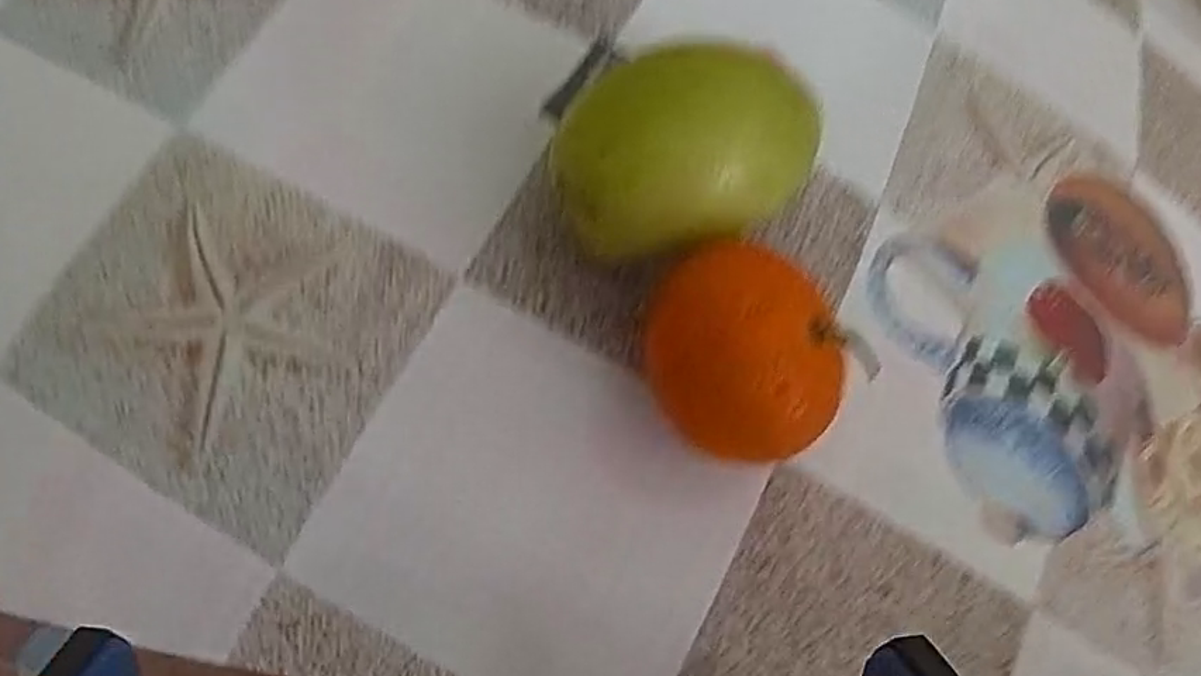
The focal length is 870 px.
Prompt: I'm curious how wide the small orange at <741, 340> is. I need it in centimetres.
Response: About 3.1 centimetres.

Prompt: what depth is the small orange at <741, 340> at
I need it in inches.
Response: About 4.8 inches.

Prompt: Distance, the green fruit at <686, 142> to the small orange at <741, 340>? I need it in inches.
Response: About 1.2 inches.

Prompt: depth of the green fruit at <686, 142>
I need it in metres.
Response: About 0.127 metres.

